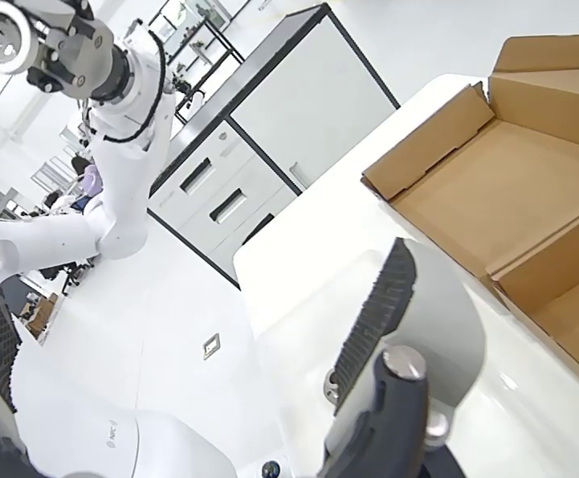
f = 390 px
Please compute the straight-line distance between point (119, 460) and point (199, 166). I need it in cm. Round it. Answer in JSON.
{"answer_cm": 80}
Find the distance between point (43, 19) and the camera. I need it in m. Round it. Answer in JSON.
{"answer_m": 0.27}
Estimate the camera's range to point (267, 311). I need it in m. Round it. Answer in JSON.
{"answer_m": 0.73}
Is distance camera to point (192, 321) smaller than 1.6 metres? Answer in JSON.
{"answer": false}
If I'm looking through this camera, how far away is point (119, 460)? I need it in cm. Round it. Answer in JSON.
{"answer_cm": 41}
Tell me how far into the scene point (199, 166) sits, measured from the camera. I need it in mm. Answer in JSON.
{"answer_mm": 1057}
